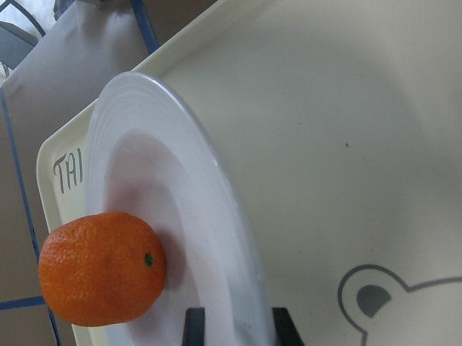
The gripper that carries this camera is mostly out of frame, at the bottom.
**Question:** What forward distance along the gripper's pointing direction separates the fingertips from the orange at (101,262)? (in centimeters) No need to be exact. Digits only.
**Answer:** 5

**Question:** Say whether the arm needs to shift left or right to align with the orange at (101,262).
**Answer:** left

